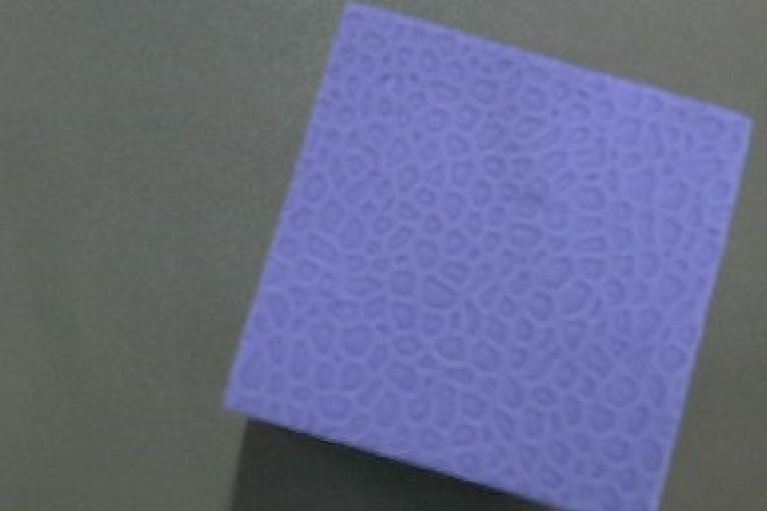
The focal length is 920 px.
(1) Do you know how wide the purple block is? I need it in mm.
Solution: 60
